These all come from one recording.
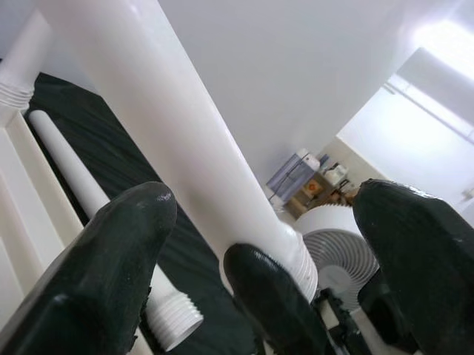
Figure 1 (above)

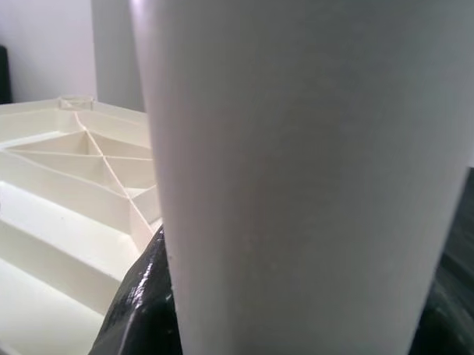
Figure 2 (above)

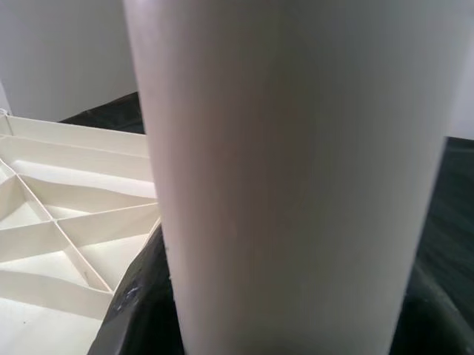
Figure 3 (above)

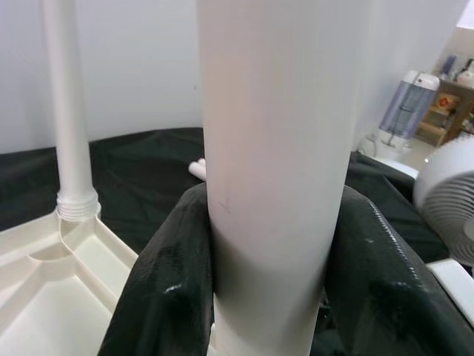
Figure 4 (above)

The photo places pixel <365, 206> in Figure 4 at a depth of 0.071 meters.
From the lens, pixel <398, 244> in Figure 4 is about 0.061 meters away.
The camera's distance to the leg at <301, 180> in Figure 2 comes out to 0.044 meters.
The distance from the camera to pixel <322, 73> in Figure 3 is 0.041 meters.
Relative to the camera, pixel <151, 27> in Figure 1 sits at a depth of 0.095 meters.
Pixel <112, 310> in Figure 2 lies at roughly 0.060 meters from the camera.
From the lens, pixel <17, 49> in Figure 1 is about 0.444 meters away.
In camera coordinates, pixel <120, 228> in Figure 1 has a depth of 0.068 meters.
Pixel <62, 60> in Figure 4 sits 0.275 meters from the camera.
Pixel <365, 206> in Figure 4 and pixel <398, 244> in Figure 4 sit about 0.012 meters from each other.
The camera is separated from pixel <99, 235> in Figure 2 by 0.249 meters.
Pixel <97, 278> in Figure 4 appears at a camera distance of 0.351 meters.
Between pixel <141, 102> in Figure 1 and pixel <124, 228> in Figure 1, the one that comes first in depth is pixel <124, 228> in Figure 1.
